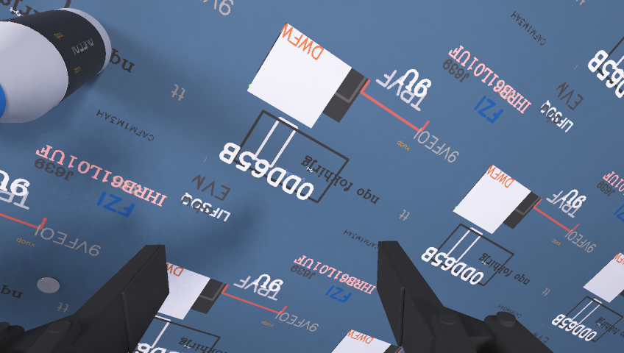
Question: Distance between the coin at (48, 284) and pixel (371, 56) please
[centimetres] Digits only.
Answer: 35.0

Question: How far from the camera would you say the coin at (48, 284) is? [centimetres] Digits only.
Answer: 36.4

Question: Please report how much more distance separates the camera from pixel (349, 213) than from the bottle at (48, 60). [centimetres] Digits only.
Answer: 19.7

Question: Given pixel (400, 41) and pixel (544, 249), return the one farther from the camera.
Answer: pixel (544, 249)

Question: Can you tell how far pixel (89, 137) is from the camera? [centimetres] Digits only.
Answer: 31.3

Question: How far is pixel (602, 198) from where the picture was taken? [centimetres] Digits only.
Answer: 44.2

